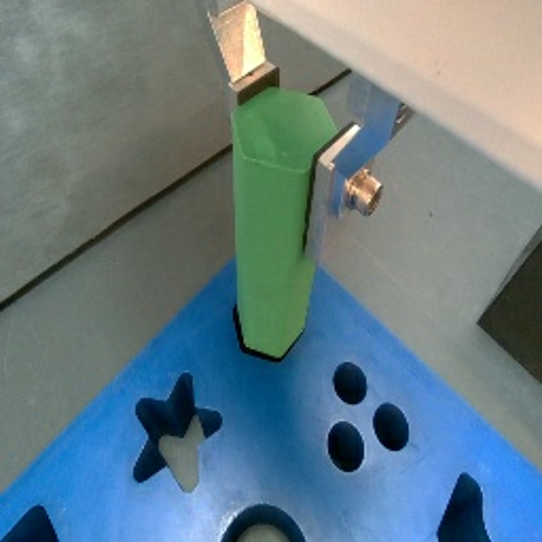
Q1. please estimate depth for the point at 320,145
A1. approx. 5 in

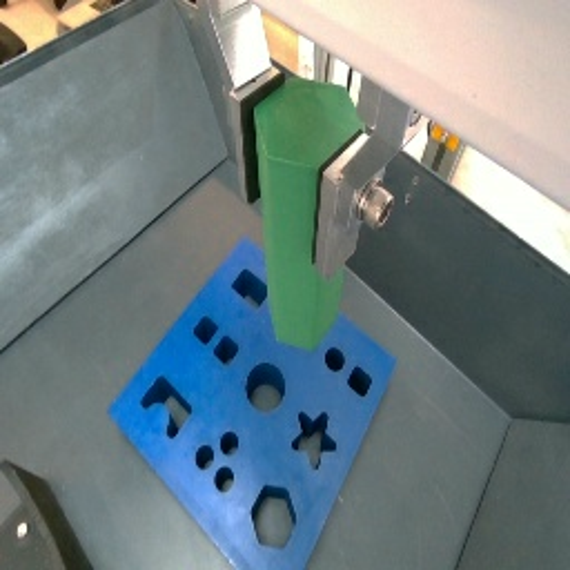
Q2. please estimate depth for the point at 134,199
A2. approx. 21 in

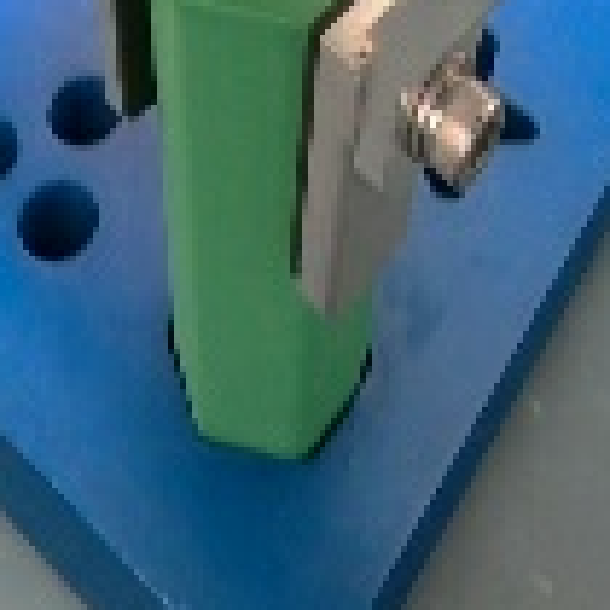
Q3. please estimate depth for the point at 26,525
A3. approx. 9 in

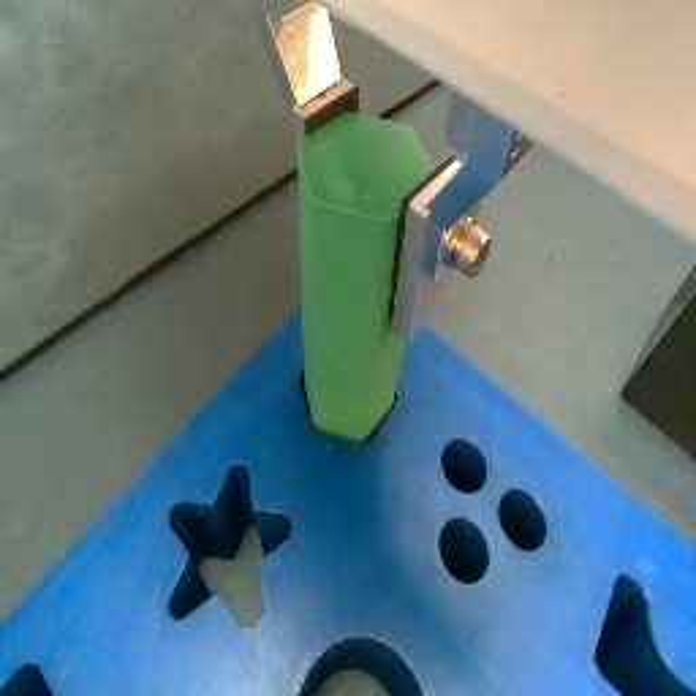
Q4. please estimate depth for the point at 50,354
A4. approx. 10 in

